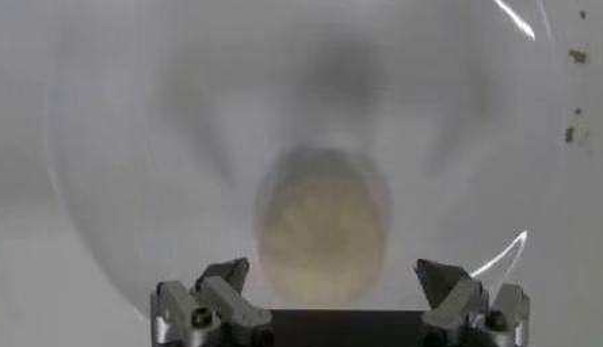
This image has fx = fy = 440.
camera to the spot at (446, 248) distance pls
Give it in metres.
0.300 m

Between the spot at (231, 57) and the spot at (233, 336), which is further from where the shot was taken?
the spot at (231, 57)

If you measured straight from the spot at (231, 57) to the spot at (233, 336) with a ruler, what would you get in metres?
0.179 m

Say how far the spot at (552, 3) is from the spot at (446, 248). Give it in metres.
0.186 m

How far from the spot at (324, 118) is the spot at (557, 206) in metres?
0.178 m

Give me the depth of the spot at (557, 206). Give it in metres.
0.309 m

